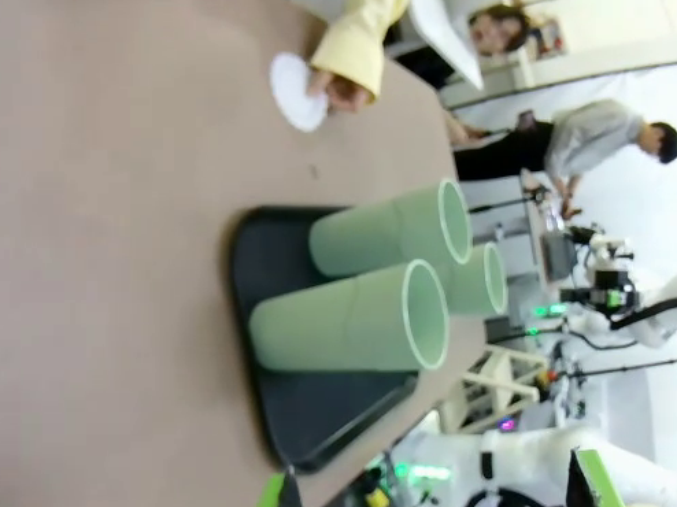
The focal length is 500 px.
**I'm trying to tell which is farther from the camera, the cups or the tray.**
tray

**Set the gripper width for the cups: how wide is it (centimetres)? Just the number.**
7.3

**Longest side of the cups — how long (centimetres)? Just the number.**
17.4

